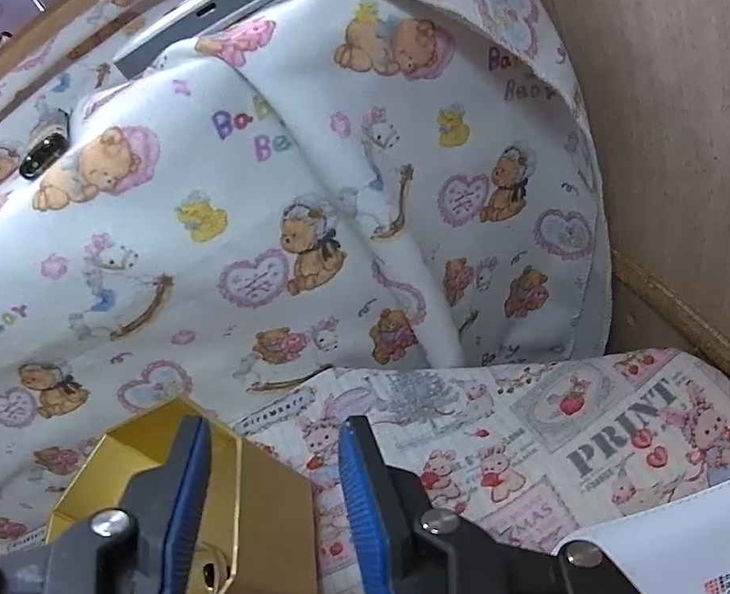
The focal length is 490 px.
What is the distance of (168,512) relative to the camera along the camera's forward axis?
0.077 m

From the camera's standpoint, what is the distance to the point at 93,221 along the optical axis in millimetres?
146

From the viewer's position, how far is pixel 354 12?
143 mm

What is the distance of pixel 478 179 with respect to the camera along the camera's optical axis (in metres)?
0.207

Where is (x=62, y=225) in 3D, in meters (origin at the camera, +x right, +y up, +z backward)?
(-0.101, 0.025, -0.141)

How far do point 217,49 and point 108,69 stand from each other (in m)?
0.111

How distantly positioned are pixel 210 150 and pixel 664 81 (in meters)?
0.157

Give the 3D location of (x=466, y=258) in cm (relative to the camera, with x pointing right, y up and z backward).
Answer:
(4.8, 1.8, -22.8)

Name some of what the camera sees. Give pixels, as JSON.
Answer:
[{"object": "wooden wall", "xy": [719, 84]}]

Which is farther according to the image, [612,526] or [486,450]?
[486,450]

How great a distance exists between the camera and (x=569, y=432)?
0.173 metres

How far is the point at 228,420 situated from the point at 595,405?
6.56 inches

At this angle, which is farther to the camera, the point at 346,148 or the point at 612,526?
the point at 346,148

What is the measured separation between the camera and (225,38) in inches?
5.51

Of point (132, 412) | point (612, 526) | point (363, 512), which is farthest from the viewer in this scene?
point (132, 412)

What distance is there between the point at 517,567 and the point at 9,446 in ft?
0.751

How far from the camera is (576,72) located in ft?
0.543

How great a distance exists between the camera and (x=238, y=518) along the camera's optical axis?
12.7 cm
